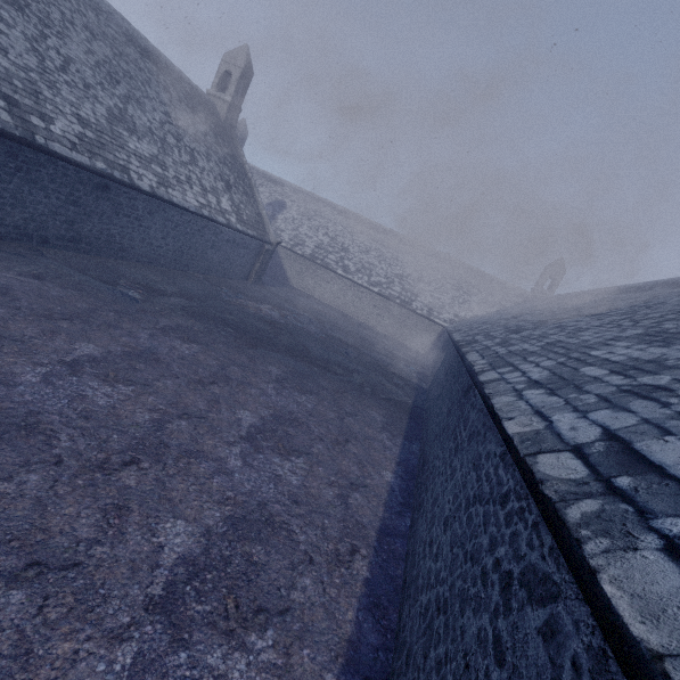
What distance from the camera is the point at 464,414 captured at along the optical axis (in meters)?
6.83

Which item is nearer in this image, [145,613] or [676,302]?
[145,613]

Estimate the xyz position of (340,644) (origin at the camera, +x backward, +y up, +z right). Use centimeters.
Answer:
(-393, -324, 1)

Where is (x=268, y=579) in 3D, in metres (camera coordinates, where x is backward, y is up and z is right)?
(-4.27, -2.76, -0.82)

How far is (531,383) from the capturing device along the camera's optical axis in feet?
16.4

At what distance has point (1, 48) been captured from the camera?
10011mm

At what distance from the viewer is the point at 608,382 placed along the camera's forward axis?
160 inches

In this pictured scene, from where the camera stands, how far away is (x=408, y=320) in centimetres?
3092

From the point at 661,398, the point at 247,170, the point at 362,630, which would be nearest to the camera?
the point at 661,398

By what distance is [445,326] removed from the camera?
96.5 ft

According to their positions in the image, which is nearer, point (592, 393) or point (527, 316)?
point (592, 393)

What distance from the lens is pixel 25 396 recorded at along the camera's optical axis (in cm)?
526

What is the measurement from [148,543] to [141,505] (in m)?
0.56

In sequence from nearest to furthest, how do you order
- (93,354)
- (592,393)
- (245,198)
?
(592,393)
(93,354)
(245,198)

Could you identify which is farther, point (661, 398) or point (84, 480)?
point (84, 480)

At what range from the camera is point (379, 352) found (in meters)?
21.6

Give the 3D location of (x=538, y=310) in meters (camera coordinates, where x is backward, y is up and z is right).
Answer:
(-19.37, 1.61, 10.73)

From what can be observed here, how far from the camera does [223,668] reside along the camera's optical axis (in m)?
3.26

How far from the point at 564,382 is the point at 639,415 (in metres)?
1.61

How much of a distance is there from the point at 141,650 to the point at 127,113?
17.2 metres

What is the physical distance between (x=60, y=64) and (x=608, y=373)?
17.0 m

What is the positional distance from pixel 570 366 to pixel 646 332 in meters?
1.95

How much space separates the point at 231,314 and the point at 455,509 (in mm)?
11756
